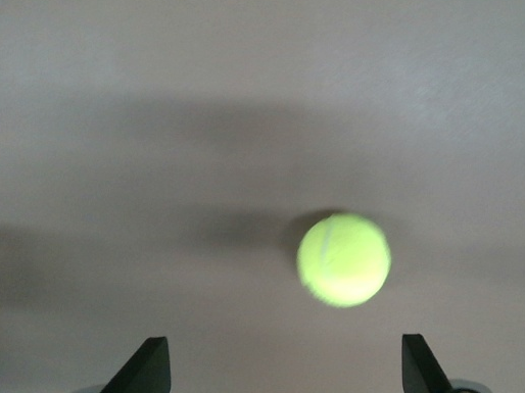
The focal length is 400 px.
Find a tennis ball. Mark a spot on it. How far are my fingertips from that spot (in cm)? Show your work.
Where the fingertips would meet: at (285, 342), depth ≈ 16.4 cm
Tennis ball: at (344, 255), depth ≈ 27.2 cm
Ahead = object depth - fingertip depth = 27.2 - 16.4 = 10.8 cm
Right of the fingertips ≈ 3.3 cm
Down from the fingertips ≈ -2.1 cm
Total distance = √(ahead² + right² + down²) = √(10.8² + 3.3² + (-2.1)²) = 11.5 cm
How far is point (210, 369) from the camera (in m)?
0.363
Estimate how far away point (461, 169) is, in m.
0.309
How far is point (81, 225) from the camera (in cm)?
33.8
